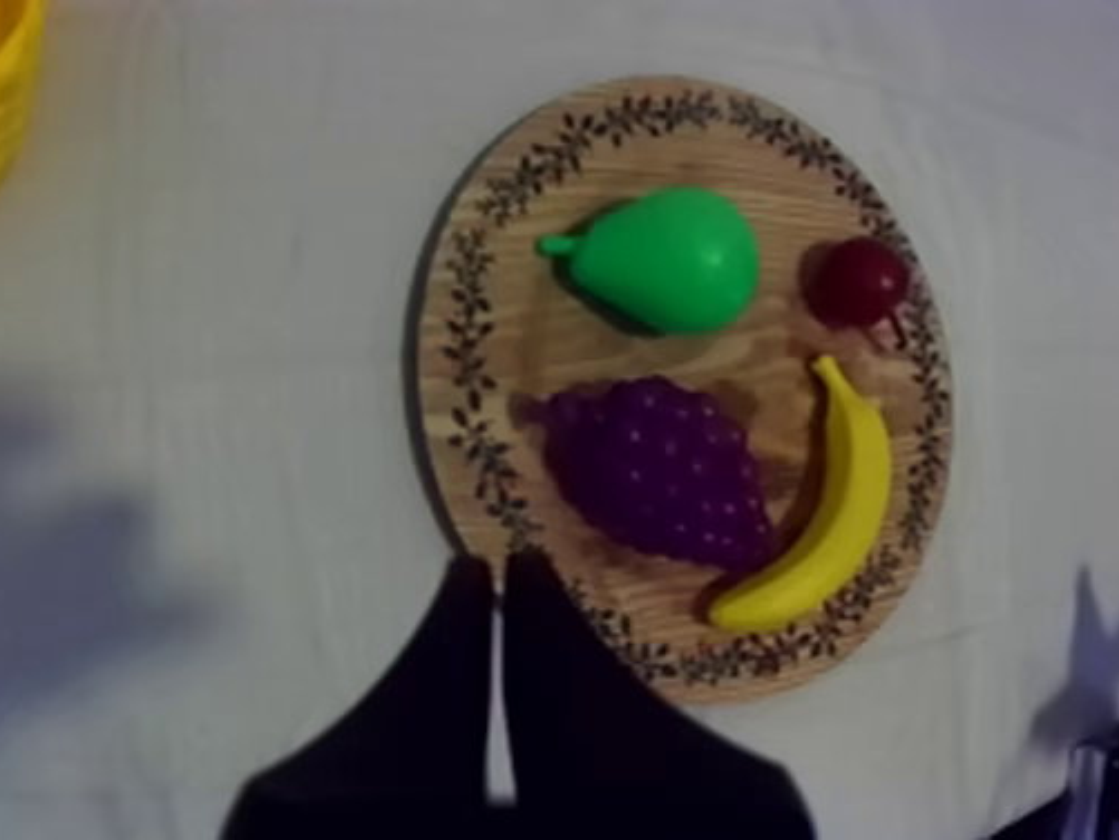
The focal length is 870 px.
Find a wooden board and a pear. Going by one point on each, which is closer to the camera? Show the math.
Wooden board: pixel (635, 135), depth ~ 42.9 cm
Pear: pixel (662, 260), depth ~ 37.6 cm
Compare the depths: 37.6 < 42.9
Answer: pear
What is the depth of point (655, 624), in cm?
40.1
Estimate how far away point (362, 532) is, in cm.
37.4
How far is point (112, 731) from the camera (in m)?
0.330
